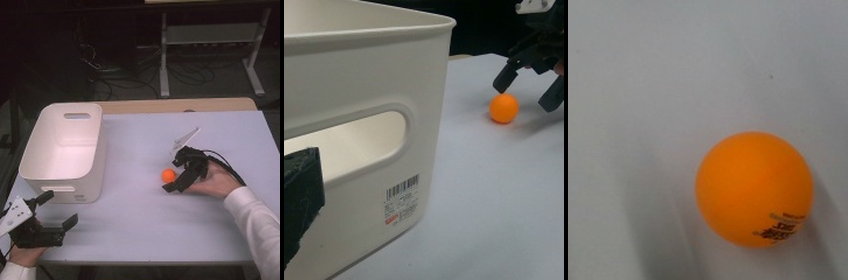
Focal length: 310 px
What distance separates the ball near (754,188) from the camera? Report lengths in cm. Reply in plain English.
The ball near (754,188) sits about 9.8 centimetres away.
Along the viewing direction, how far away is the spot at pixel (690,32)? Report lengths in cm. Reply in plain English.
17.1 centimetres.
is the spot at pixel (743,103) further away than 6 centimetres from cam
Reply YES or NO.
YES.
I need to know: is the spot at pixel (606,110) over 20 centimetres from the camera? Reply YES or NO.
NO.
How much distance separates the camera from the spot at pixel (666,107)? Report lengths in cm. Reply in plain English.
Approximately 15.3 centimetres.
Compute the depth of the spot at pixel (590,100) in camera coordinates. Report lengths in cm. Reply in plain English.
Roughly 15.7 centimetres from the viewpoint.
Please tell me the depth of the spot at pixel (806,81) as seen from the camera. Report lengths in cm. Reply in plain English.
15.5 centimetres.
What distance is the spot at pixel (653,157) from the camera at? Report lengths in cm. Reply in plain English.
About 14.3 centimetres from the camera.
